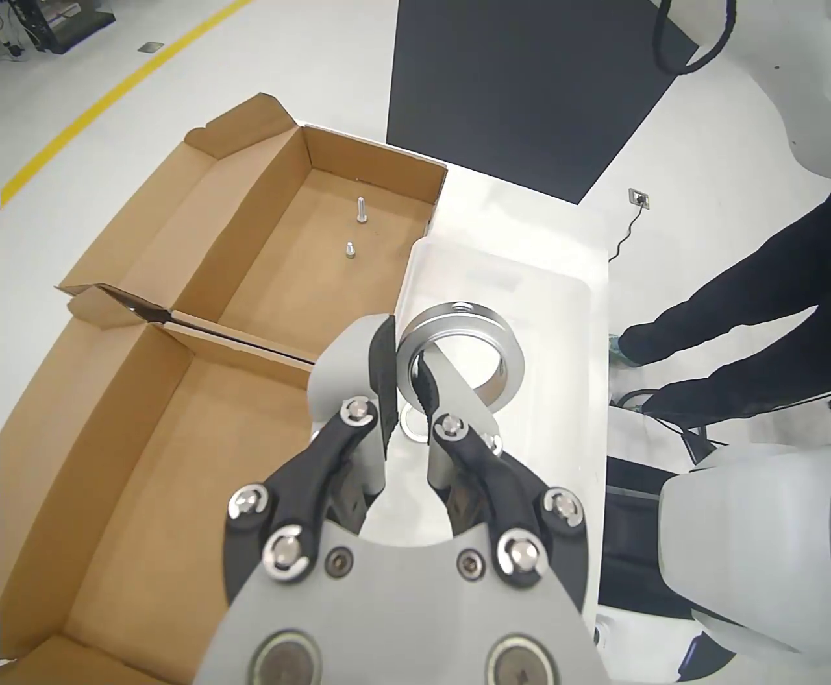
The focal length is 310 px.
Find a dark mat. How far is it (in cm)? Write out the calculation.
Pixel: (538, 90)
Opposite edges: (389, 102), (657, 102)
Apparent span = 657 - 389 = 268 px
Physical span: about 77.8 cm
Depth = focal length * physical span / apparent span = 310 * 77.8 / 268 = 90.0 cm
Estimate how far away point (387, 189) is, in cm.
47.6
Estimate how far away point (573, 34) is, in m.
0.691
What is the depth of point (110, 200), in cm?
120.8
